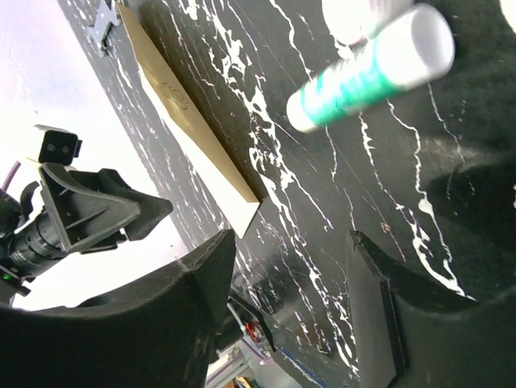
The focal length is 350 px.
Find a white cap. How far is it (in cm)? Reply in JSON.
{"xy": [355, 14], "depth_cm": 12.7}
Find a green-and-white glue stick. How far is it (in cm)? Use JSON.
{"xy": [403, 59], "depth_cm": 10.5}
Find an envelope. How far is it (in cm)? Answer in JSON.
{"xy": [180, 114], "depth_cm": 29.7}
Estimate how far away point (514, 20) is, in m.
0.09
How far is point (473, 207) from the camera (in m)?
0.13
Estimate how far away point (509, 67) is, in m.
0.10
